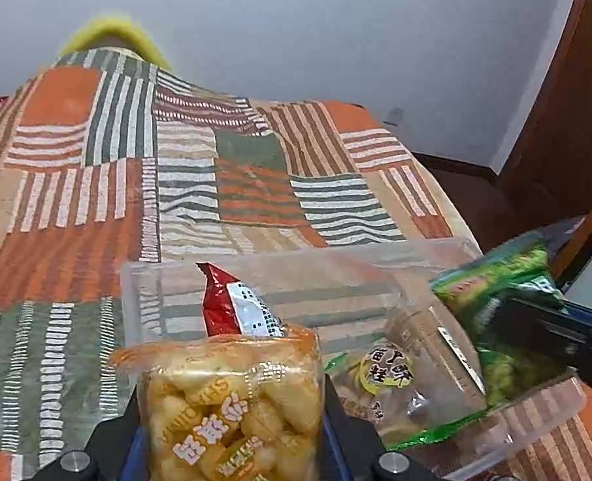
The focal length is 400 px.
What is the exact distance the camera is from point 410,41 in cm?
159.5

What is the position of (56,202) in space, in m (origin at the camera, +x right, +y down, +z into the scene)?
(-0.289, -0.054, 0.429)

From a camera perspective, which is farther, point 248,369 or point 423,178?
point 423,178

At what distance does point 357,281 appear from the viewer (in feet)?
1.10

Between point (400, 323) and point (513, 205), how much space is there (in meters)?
2.21

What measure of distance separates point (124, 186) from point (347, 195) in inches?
12.20

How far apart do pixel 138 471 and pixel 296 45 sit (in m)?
1.63

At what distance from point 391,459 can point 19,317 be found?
277 millimetres

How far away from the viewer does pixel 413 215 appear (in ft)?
1.87

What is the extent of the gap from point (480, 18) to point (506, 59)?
0.31 m

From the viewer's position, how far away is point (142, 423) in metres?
0.08

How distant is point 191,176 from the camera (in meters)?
0.51

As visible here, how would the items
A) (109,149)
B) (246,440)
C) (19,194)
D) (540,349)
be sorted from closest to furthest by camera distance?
(246,440)
(540,349)
(19,194)
(109,149)

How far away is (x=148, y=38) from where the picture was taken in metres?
1.26

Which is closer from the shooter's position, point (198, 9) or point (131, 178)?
point (131, 178)

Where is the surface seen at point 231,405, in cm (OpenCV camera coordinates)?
(-1.4, 3.8, 8.6)

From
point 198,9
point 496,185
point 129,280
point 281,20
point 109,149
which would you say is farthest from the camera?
point 496,185

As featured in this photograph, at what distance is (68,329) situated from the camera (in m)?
0.24

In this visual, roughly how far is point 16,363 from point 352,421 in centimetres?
23.6

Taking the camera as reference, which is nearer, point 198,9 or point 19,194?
point 19,194

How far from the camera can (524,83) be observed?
75.24 inches

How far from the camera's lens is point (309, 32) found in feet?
4.77

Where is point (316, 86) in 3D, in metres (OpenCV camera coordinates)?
(0.102, -0.656, 1.632)
